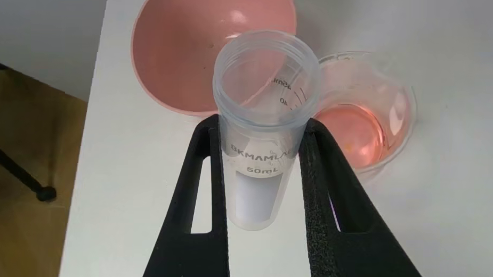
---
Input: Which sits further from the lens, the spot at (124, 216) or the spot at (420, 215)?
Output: the spot at (124, 216)
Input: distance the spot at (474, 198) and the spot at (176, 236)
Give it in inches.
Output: approximately 11.5 inches
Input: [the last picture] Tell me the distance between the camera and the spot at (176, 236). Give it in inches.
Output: approximately 3.1 inches
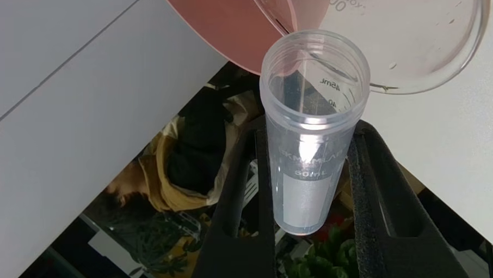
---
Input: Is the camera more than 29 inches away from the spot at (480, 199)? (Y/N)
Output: N
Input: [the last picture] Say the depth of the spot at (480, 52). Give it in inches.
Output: approximately 7.9 inches
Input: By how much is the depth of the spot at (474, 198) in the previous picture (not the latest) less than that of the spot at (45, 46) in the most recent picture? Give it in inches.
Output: 2.8 inches
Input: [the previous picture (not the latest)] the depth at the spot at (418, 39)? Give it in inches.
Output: approximately 12.8 inches
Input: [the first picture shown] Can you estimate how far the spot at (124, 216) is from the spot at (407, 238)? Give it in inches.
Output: approximately 10.8 inches
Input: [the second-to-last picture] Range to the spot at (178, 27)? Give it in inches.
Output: approximately 13.7 inches
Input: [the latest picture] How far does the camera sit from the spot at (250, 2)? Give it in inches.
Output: approximately 10.9 inches
